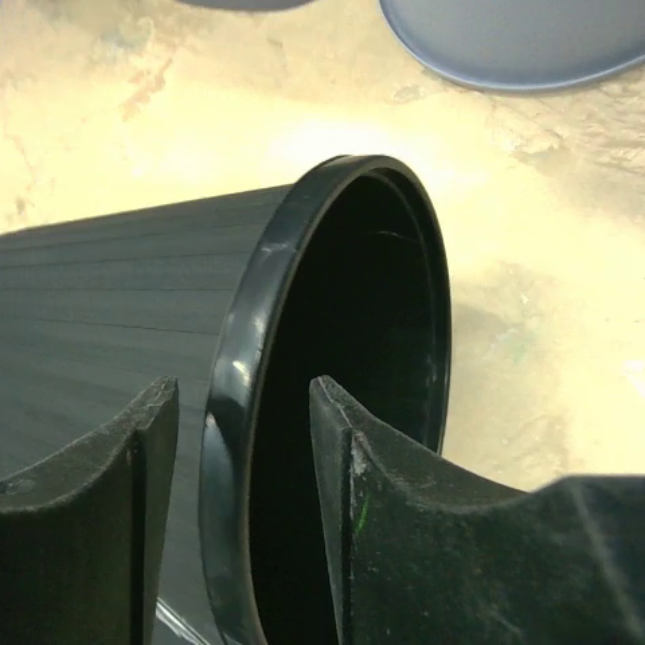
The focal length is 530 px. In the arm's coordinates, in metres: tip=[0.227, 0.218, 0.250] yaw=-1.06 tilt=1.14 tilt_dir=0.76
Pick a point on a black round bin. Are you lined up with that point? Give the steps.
Black round bin: pixel (258, 292)
Going straight down, the gripper lands at: (244, 385)
Gap right in the picture ≈ 0.003 m
Gap up in the picture ≈ 0.028 m
Picture right, in the arm's axes = (cos(yaw), sin(yaw)) = (cos(-1.06), sin(-1.06)) = (0.489, -0.872)
Picture up, in the arm's axes = (-sin(yaw), cos(yaw)) = (0.872, 0.489)
Move = gap right · picture right + gap up · picture up = 0.003 · (0.489, -0.872) + 0.028 · (0.872, 0.489) = (0.026, 0.011) m
Target = tip + move = (0.227, 0.218) + (0.026, 0.011) = (0.253, 0.229) m
Length of the move = √(0.026² + 0.011²) = 0.028 m
Lined up (within 0.02 m)? 0.028 ≥ 0.02, so no
